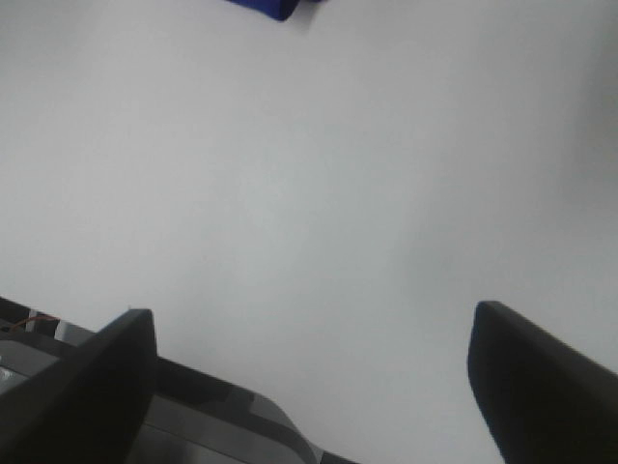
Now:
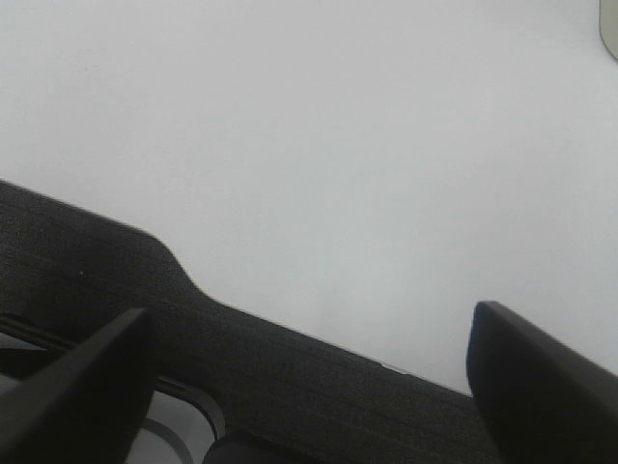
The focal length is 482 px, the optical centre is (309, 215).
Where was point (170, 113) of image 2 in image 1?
[284, 311]
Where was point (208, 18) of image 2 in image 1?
[307, 223]
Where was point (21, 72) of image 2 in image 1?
[166, 281]
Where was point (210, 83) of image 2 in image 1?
[314, 283]
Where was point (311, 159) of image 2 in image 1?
[404, 350]
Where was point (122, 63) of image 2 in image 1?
[241, 269]
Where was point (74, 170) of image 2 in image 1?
[218, 360]
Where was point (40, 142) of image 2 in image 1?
[189, 338]
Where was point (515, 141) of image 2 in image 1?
[600, 332]
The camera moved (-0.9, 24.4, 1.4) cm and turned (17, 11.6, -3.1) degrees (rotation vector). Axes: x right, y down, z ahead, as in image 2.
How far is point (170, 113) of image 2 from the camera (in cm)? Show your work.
Same point in image 1: (284, 311)
Lens distortion: small
Corrected for the turn = (284, 311) rotated by (-17, -11.6, 3.1) degrees = (164, 477)
Disparity in y = 477 - 113 = 364 px
Pixels from centre = 477 - 215 = 262 px
Depth = (focal length * move down - pixels from centre * move ahead) / disparity = (482 * 24.4 - 262 * 1.4) / 364 = (11760.8 - 366.8) / 364 = 11394 / 364 = 31.3 cm
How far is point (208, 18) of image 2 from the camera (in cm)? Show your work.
Same point in image 1: (307, 223)
Lens distortion: small
Corrected for the turn = (307, 223) rotated by (-17, -11.6, 3.1) degrees = (200, 371)
Disparity in y = 371 - 18 = 353 px
Pixels from centre = 371 - 215 = 156 px
Depth = (focal length * move down - pixels from centre * move ahead) / disparity = (482 * 24.4 - 156 * 1.4) / 353 = (11760.8 - 218.4) / 353 = 11542.4 / 353 = 32.7 cm
